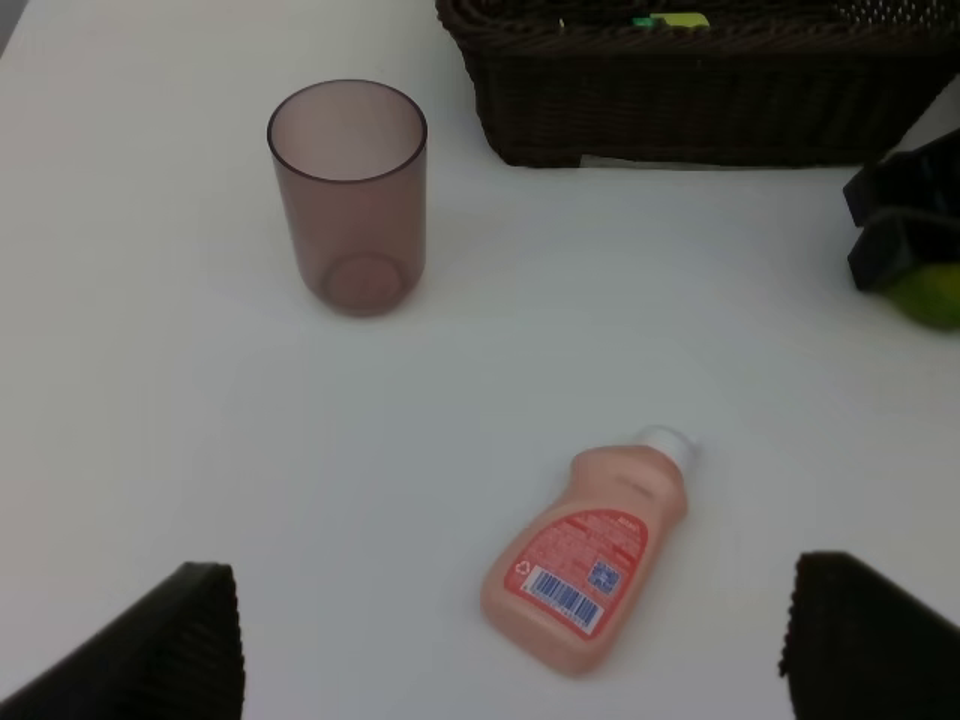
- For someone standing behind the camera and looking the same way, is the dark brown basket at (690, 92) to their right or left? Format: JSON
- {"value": "right"}
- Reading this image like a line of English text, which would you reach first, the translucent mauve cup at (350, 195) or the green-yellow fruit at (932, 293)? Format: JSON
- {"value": "the translucent mauve cup"}
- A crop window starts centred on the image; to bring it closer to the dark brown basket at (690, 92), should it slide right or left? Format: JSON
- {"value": "right"}
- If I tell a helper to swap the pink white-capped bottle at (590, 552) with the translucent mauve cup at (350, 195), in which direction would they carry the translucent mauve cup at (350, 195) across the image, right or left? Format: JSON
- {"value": "right"}
